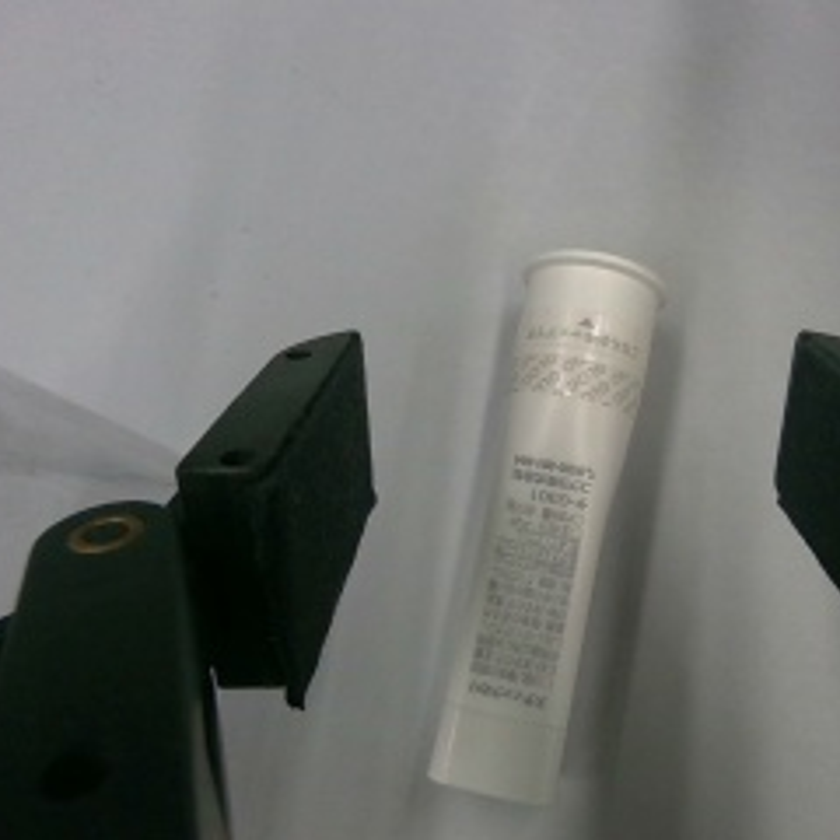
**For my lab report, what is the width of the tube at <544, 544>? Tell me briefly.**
The tube at <544, 544> is approximately 1.9 cm in width.

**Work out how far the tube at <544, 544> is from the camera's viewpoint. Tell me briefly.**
Seen from the camera, the tube at <544, 544> lies at a depth of 12.2 cm.

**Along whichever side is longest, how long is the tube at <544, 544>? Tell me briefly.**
From one end to the other, the tube at <544, 544> is roughly 8.8 cm.

